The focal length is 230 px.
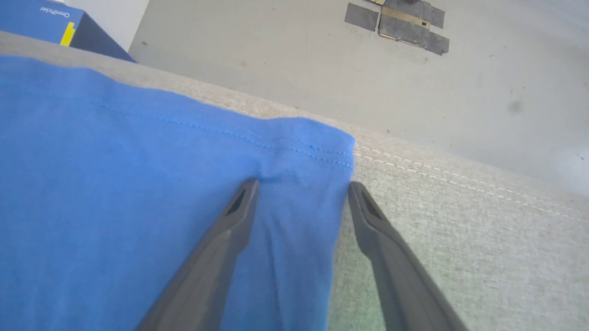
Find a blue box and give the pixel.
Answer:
[41, 22]

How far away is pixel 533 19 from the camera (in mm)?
570

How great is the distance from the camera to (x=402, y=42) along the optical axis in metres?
0.522

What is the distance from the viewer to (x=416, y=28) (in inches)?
20.93

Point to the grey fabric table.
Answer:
(460,230)

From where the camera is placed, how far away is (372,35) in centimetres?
50.2

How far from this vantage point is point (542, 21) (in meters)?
0.557

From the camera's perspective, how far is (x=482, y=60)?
0.524m

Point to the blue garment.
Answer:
(114, 184)

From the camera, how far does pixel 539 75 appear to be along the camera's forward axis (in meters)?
0.547

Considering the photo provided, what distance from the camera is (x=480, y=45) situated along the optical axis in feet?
1.723
